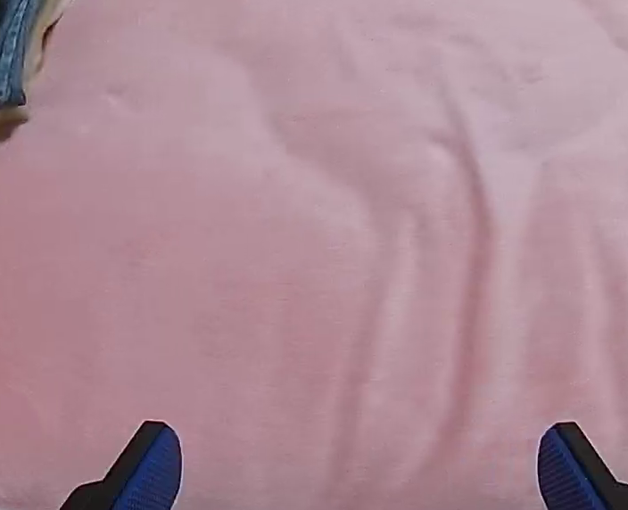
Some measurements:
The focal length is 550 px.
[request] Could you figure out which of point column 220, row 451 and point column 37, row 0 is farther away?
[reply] point column 37, row 0
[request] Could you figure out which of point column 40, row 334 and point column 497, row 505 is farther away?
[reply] point column 40, row 334
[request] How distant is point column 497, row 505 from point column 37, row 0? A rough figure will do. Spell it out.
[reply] sixty-three centimetres
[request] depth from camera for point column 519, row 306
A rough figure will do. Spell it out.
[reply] thirty-nine centimetres
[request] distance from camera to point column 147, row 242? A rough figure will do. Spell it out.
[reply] forty-four centimetres
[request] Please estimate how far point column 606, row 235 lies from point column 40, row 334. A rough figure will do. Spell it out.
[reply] forty-seven centimetres
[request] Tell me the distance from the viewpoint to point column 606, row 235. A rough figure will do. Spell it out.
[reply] forty centimetres
